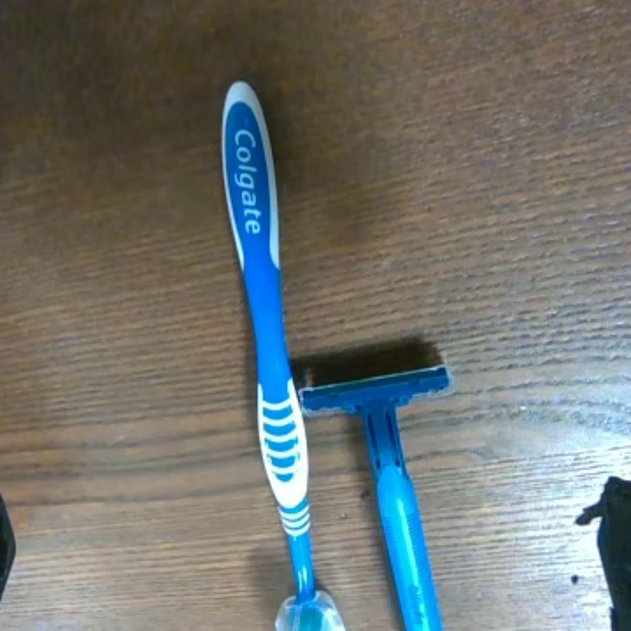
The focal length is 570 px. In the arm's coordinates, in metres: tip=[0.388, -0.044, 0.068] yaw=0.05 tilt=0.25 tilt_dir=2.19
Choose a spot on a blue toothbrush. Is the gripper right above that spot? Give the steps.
Blue toothbrush: at (246, 142)
Spot straight below the gripper: (315, 388)
Offset right in the image ≈ -0.019 m
Offset up in the image ≈ 0.066 m
Image right, in the arm's axes = (cos(yaw), sin(yaw)) = (cos(0.05), sin(0.05)) = (0.999, 0.050)
Image up, in the arm's axes = (-sin(yaw), cos(yaw)) = (-0.050, 0.999)
Move = offset right · image right + offset up · image up = -0.019 · (0.999, 0.050) + 0.066 · (-0.050, 0.999) = (-0.022, 0.065) m
Target = tip + move = (0.388, -0.044) + (-0.022, 0.065) = (0.366, 0.021) m
Length of the move = √((-0.022)² + 0.065²) = 0.069 m
Lined up (within 0.02 m)? 0.069 ≥ 0.02, so no
